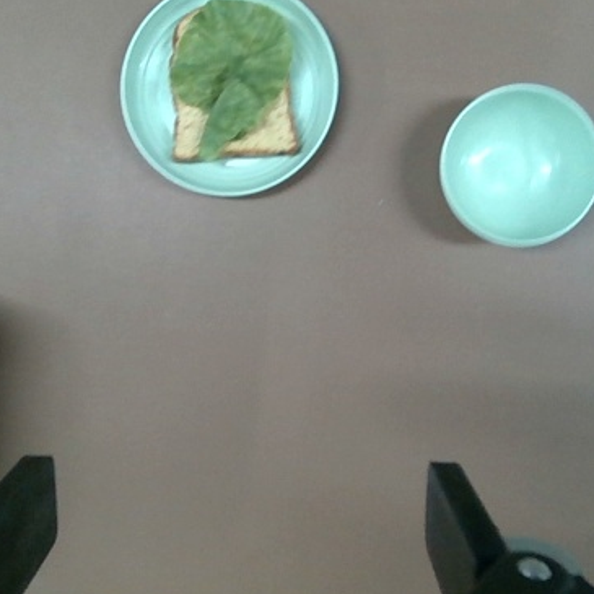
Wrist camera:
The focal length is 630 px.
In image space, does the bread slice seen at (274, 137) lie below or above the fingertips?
In the 2D image, the bread slice seen at (274, 137) is above the fingertips.

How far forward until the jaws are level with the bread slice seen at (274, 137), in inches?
That'd be 16.7 in.

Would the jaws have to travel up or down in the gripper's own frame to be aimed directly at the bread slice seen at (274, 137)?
You'd move up.

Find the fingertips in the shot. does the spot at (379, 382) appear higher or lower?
The spot at (379, 382) is higher in the shot.

